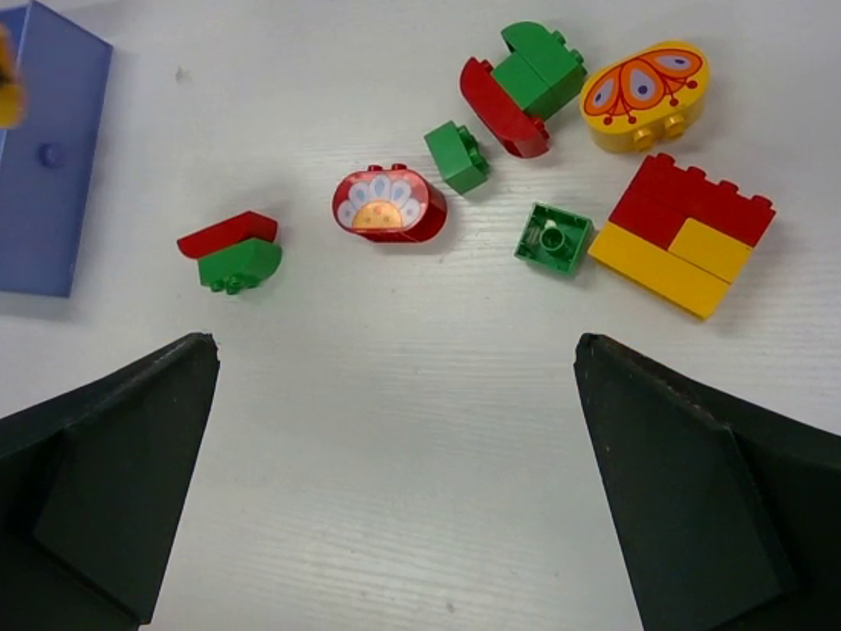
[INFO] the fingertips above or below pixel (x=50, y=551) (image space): Above
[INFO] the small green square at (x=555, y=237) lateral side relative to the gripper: Right
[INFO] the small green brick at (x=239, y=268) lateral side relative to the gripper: Left
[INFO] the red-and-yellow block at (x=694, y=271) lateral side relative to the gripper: Right
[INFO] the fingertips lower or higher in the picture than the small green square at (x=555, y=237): Lower
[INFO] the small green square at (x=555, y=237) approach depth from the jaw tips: 14 cm
